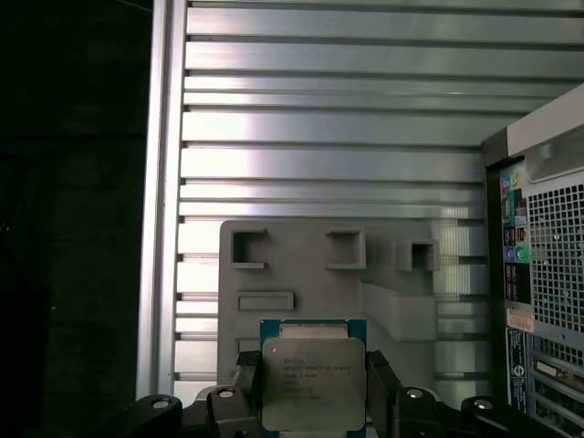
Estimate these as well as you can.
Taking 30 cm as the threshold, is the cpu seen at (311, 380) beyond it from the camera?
nope
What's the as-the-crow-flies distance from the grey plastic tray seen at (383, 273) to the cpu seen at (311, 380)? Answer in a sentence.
I'd say 24.0 cm.
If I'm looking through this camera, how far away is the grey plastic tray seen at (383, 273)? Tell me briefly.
37.1 cm from the camera.
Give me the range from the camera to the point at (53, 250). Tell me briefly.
Maybe 118.3 cm.
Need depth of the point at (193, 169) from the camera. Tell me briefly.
Close to 38.3 cm.
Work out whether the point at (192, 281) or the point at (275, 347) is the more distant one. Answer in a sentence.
My answer is the point at (192, 281).
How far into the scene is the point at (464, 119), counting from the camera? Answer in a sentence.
It's 39.3 cm away.
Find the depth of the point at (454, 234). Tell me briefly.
Maybe 38.2 cm.
